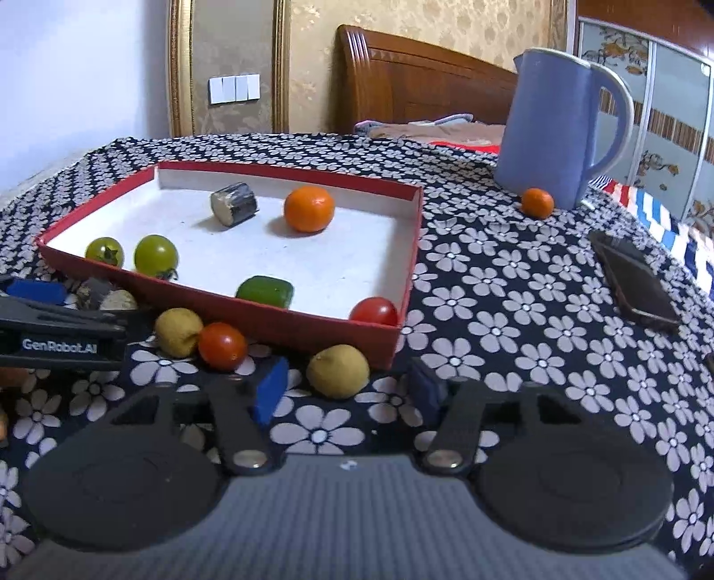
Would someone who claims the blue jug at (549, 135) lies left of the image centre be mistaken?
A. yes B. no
A.
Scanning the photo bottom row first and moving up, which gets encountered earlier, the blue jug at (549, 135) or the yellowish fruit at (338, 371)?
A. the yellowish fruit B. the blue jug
A.
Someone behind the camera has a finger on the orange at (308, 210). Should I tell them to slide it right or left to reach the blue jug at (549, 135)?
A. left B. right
B.
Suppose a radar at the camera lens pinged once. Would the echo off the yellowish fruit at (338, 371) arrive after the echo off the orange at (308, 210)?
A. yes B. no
B.
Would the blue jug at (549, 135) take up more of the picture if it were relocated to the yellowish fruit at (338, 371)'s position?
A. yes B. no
A.
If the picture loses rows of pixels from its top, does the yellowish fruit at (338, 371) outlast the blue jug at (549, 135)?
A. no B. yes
B.
